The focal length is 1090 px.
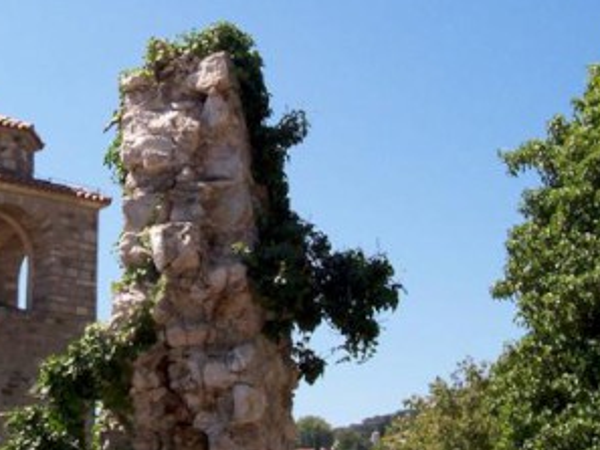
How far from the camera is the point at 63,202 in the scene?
21.3m

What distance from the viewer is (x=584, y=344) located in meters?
13.4

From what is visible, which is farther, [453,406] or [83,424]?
[453,406]

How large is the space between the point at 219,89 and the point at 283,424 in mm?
3602

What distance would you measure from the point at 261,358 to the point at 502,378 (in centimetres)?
502

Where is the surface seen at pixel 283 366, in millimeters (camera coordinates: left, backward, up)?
(177, -11534, -1478)

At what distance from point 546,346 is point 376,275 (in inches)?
133

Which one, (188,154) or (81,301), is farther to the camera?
(81,301)

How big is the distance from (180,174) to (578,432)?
18.1 feet

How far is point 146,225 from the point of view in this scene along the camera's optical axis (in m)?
11.5

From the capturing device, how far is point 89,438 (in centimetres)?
1084

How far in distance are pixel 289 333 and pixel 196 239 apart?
1489 mm

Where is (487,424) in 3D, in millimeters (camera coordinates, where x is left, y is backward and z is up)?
(-3562, -21438, -3814)

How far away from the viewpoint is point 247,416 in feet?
34.7

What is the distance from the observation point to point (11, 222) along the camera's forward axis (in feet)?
72.0

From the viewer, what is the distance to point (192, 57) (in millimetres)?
12038

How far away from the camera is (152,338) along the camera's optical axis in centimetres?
1096

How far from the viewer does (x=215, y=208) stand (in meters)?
11.4

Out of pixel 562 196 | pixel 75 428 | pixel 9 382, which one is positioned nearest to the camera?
pixel 75 428

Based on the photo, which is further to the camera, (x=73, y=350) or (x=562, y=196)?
(x=562, y=196)

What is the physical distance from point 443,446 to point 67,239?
833 centimetres

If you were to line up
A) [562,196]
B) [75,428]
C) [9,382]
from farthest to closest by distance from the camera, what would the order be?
[9,382] > [562,196] > [75,428]

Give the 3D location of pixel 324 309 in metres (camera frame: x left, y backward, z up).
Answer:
(-0.24, -11.35, -0.87)
